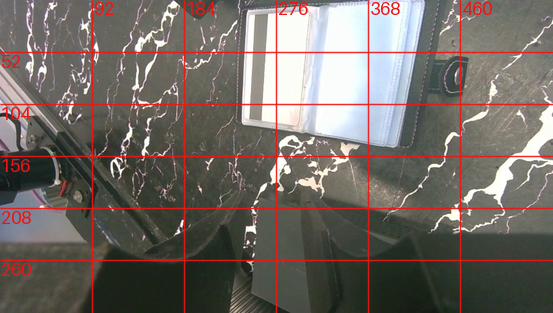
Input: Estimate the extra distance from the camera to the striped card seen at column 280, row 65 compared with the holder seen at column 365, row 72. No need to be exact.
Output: 3 cm
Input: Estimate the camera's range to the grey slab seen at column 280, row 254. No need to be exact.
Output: 24 cm
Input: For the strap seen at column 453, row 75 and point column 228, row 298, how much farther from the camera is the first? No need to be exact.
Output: 7 cm
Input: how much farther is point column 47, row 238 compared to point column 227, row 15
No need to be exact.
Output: 29 cm
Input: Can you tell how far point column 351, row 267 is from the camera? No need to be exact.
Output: 6 cm
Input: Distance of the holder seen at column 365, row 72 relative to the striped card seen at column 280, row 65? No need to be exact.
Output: 7 cm
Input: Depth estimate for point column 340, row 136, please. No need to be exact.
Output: 21 cm
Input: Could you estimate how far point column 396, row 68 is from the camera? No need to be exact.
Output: 19 cm
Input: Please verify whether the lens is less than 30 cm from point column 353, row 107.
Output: yes
